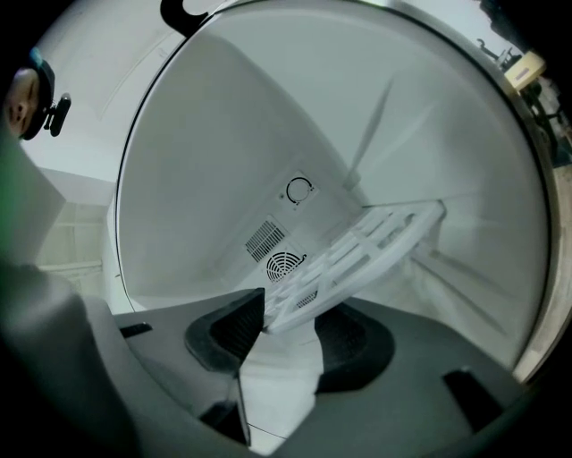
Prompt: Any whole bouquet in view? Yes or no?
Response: no

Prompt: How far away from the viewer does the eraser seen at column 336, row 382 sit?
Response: no eraser in view

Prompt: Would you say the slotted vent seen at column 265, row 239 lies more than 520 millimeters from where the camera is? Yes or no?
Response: no

